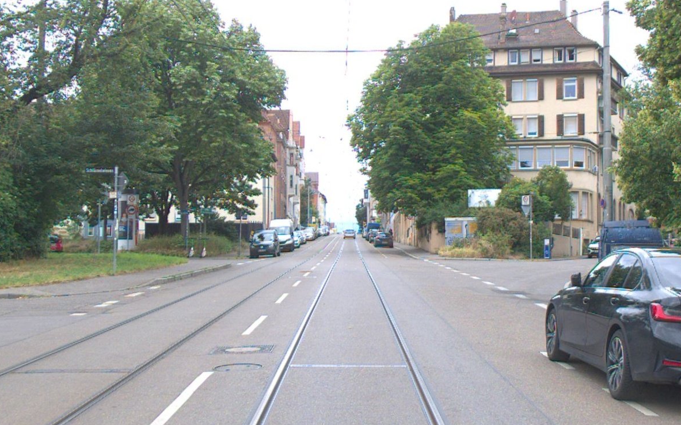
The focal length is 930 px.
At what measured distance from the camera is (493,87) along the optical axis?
7658cm

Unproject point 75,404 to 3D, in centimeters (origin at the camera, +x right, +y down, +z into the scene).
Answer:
(-240, 166, 853)

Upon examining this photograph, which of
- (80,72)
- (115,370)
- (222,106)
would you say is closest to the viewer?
(115,370)

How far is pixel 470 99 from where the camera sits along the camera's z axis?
73.1 meters

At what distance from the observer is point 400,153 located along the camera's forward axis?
234ft

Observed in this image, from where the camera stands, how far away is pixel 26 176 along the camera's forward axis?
32.5 metres

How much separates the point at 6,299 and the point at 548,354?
14623 millimetres

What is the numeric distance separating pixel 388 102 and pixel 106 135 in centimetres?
4037

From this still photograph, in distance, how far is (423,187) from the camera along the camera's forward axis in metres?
70.3

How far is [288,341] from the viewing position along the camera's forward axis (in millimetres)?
12649

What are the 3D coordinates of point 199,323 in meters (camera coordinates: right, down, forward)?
(-2.36, 1.77, 15.63)

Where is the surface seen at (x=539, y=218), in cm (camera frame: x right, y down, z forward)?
(1431, 39, 6618)

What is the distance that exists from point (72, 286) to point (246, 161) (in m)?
31.5

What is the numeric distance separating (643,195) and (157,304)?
17.8 meters

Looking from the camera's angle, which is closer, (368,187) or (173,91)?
(173,91)

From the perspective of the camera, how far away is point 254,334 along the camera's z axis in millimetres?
13546

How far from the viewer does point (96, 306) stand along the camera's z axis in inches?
765

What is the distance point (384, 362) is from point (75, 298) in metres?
13.3

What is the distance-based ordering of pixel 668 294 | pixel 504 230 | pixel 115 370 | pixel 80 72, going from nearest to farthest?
pixel 668 294
pixel 115 370
pixel 80 72
pixel 504 230

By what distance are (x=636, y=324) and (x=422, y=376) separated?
8.01ft

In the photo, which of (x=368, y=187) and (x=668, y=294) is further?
(x=368, y=187)

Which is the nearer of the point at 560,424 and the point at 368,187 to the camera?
the point at 560,424

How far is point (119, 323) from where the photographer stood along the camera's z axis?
630 inches
